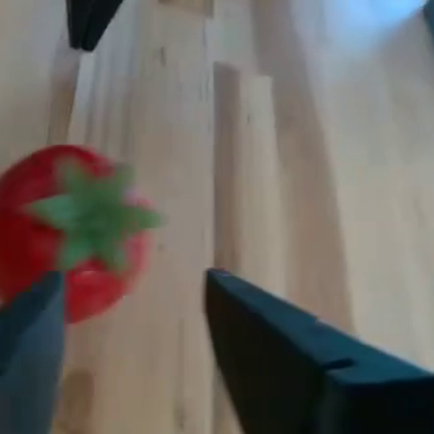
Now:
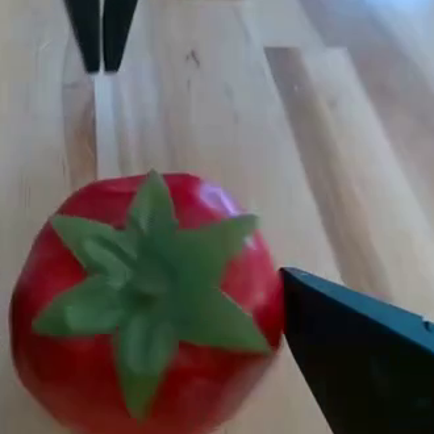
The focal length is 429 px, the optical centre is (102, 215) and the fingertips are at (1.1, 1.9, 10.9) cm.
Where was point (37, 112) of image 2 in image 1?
[33, 66]
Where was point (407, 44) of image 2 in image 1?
[316, 86]
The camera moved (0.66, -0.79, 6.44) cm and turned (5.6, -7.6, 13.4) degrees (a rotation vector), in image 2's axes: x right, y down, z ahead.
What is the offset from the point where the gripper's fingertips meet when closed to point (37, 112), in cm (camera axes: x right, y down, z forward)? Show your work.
Match in image 1: (33, 66)
Lens distortion: small
With the camera's turn undone = (33, 66) rotated by (-5.6, 7.6, -13.4) degrees = (65, 126)
Parallax in x = 65 - 37 = 28 px
Pixels from centre = 65 - 102 = -37 px
Depth = (focal length * move right - pixels from centre * move ahead) / parallax = (429 * 0.66 - (-37) * 6.44) / 28 = (283.14 - (-238.28)) / 28 = 521.42 / 28 = 18.6 cm
Right of the camera = (x - centre x) * depth / focal length = (37 - 102) * 18.6 / 429 = -2.8 cm
Down from the camera = (y - centre y) * depth / focal length = (112 - 215) * 18.6 / 429 = -4.5 cm
From the fingertips = (right, down, depth) - fingertips = (-2.8, -4.5, 18.6) - (1.1, 1.9, 10.9) = (-3.9, -6.4, 7.7) cm
Between the fingers? no
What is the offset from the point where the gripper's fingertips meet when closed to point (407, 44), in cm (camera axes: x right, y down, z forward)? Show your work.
Match in image 1: (316, 86)
Lens distortion: small
With the camera's turn undone = (316, 86) rotated by (-5.6, 7.6, -13.4) degrees = (350, 68)
Parallax in x = 350 - 407 = -57 px
Pixels from centre = 350 - 102 = 248 px
Depth = (focal length * move right - pixels from centre * move ahead) / parallax = (429 * 0.66 - 248 * 6.44) / (-57) = (283.14 - 1597.12) / (-57) = -1313.98 / (-57) = 23.1 cm
Right of the camera: about 16.6 cm
Down from the camera: about -9.4 cm
From the fingertips = (right, down, depth) - fingertips = (16.6, -9.4, 23.1) - (1.1, 1.9, 10.9) = (15.5, -11.3, 12.2) cm
Between the fingers? no
